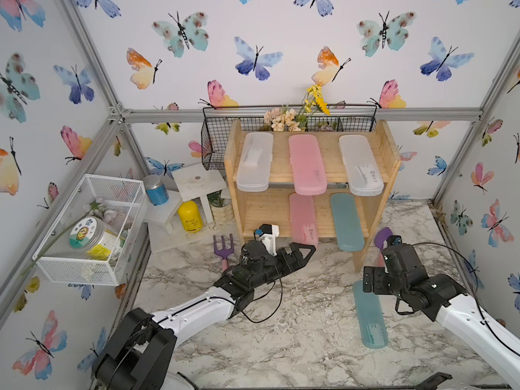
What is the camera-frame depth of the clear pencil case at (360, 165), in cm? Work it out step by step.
Edge pixels: (344, 169), (376, 161)
True size ≈ 7.8 cm
Size in pixels = √((376 - 344)² + (169 - 161)²) = 33 px
Focal length ≈ 290 px
Depth = focal length · true size / size in pixels = 290 · 7.8 / 33 = 68.5 cm
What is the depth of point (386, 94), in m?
0.940
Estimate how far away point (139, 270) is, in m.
1.084
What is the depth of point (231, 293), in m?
0.627
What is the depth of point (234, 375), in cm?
81.4
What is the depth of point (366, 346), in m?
0.857
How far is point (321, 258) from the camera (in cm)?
106.0
